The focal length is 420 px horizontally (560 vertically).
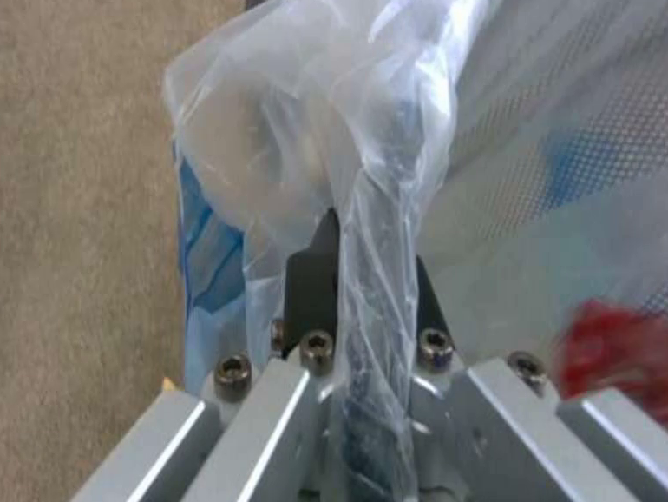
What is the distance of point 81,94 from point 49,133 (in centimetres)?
3.7

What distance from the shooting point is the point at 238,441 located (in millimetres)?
74

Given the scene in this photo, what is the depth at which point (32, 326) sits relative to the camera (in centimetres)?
29.8

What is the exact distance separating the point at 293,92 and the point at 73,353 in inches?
10.44

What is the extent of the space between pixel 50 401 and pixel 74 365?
0.02m

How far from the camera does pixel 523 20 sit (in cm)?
18.3

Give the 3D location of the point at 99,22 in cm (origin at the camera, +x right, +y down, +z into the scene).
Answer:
(-20.8, -15.2, 36.0)

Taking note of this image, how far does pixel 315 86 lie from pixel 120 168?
0.894 feet

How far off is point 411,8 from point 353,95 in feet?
0.11

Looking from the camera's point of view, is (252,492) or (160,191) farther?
(160,191)

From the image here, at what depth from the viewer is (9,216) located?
0.992ft

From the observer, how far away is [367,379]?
0.330 ft

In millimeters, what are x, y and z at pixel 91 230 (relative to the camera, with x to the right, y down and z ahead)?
(-195, -12, 329)

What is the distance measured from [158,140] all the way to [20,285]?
13.9 centimetres

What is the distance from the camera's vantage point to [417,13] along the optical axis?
0.14 m

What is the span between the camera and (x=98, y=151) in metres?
0.34

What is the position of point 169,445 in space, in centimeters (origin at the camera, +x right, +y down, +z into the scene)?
(-3.0, 2.7, 7.5)

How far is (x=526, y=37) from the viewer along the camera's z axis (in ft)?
0.61

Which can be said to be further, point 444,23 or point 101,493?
point 444,23

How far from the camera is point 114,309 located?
328 mm

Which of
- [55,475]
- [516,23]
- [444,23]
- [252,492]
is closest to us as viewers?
[252,492]

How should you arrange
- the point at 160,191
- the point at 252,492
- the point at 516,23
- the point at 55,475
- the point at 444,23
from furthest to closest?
the point at 160,191, the point at 55,475, the point at 516,23, the point at 444,23, the point at 252,492
